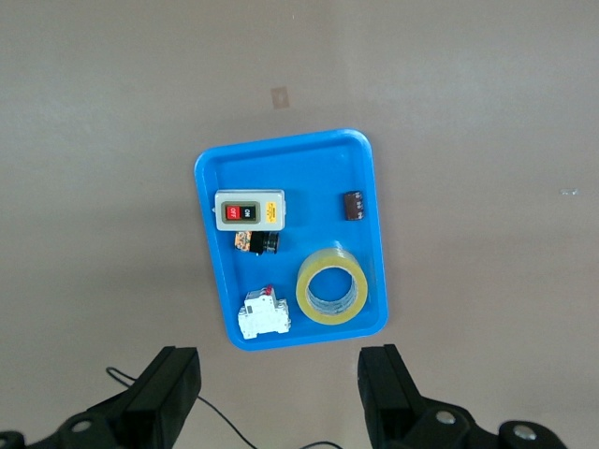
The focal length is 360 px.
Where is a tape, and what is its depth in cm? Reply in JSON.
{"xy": [325, 312], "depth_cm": 57.1}
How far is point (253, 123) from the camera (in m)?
0.55
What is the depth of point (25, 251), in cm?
59.1
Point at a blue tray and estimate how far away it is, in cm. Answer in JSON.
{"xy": [316, 167], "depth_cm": 56.2}
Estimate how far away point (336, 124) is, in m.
0.55
